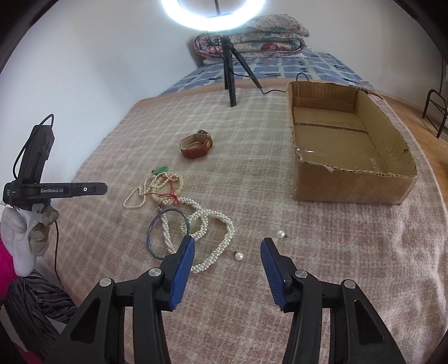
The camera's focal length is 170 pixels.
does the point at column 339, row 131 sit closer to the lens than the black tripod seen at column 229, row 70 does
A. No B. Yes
B
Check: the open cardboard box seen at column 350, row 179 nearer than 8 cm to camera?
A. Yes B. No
B
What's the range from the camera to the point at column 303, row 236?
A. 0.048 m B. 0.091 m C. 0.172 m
C
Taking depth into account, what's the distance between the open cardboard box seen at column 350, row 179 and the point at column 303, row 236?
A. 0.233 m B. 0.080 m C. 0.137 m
B
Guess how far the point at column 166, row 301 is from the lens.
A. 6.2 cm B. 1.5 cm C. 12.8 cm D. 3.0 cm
A
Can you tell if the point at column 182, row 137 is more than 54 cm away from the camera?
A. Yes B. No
B
